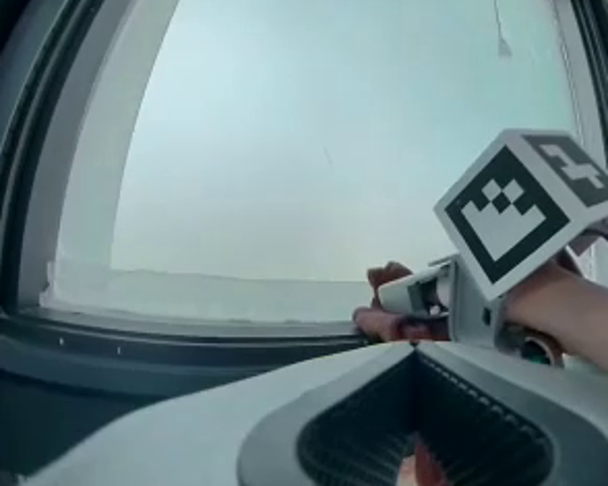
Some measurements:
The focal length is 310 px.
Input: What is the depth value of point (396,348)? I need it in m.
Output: 0.103 m
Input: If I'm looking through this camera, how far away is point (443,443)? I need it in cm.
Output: 9.1 cm
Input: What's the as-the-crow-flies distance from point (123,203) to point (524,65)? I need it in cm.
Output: 62.2 cm
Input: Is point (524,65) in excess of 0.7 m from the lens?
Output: no
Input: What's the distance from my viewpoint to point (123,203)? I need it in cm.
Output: 25.9 cm
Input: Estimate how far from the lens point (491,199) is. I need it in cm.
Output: 13.4 cm
